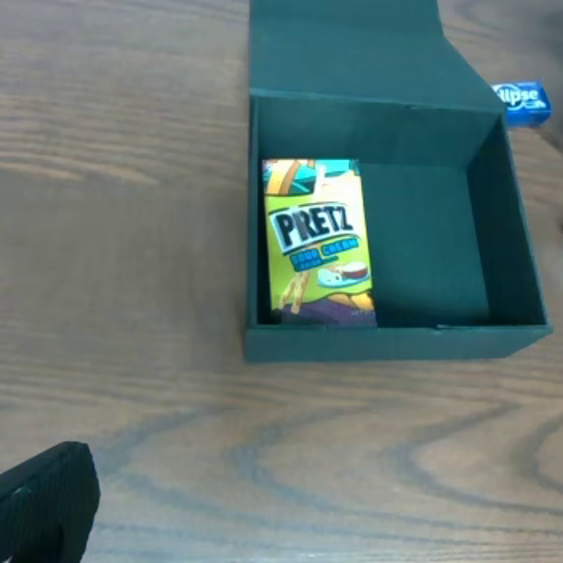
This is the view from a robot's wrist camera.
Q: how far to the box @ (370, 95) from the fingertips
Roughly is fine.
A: 35 cm.
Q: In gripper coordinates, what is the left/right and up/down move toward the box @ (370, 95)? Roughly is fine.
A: Right 3 cm; up 3 cm.
